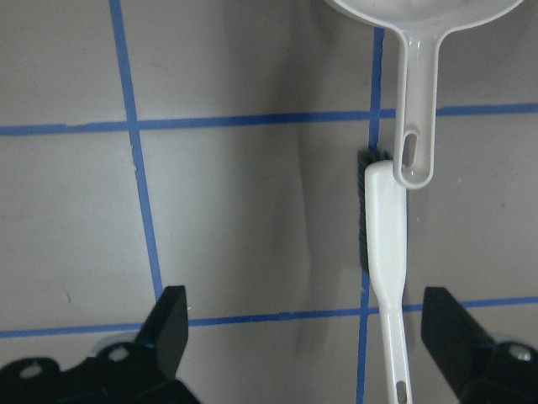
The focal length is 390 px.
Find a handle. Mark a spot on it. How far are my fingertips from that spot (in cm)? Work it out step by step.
Where the fingertips would meet: pixel (304, 296), depth ~ 15.9 cm
Handle: pixel (419, 50), depth ~ 31.6 cm
Forward = object depth - fingertip depth = 31.6 - 15.9 = 15.7 cm
Right of the fingertips ~ 10.3 cm
Down from the fingertips ~ -16.0 cm
Straight-line distance = sqrt(forward**2 + right**2 + down**2) = sqrt(15.7**2 + 10.3**2 + (-16.0)**2) = 24.7 cm
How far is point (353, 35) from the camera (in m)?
0.37
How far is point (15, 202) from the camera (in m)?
0.41
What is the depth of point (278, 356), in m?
0.49
